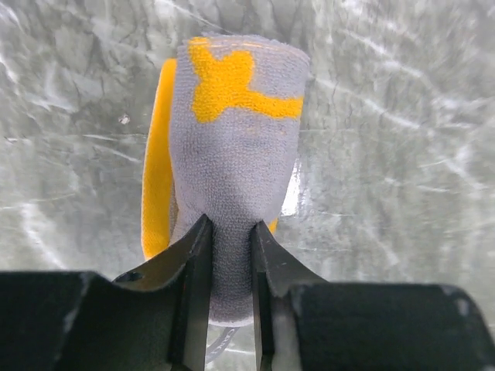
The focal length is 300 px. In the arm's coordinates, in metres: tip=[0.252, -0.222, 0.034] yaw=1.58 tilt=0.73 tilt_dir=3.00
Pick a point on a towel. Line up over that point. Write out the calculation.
Towel: pixel (222, 146)
Going straight down, the gripper lands at: (234, 223)
Offset right in the image: about -0.008 m
Offset up in the image: about 0.038 m
Image right, in the arm's axes = (cos(yaw), sin(yaw)) = (cos(1.58), sin(1.58)) = (-0.009, 1.000)
Image up, in the arm's axes = (-sin(yaw), cos(yaw)) = (-1.000, -0.009)
Move = offset right * image right + offset up * image up = -0.008 * (-0.009, 1.000) + 0.038 * (-1.000, -0.009) = (-0.038, -0.008) m
Target = tip + move = (0.252, -0.222) + (-0.038, -0.008) = (0.214, -0.230) m
Length of the move = sqrt((-0.038)^2 + (-0.008)^2) = 0.039 m
Lined up already (within 0.02 m)? 0.039 >= 0.02, so no
